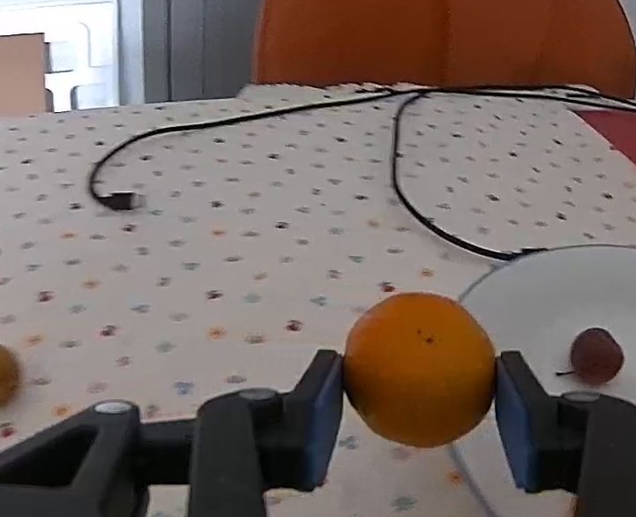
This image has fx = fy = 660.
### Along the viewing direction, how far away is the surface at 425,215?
40.0cm.

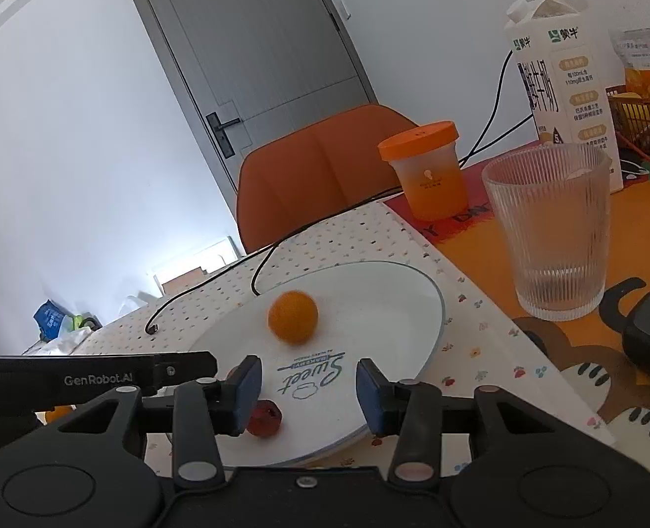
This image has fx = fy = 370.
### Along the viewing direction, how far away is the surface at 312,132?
84.6cm.

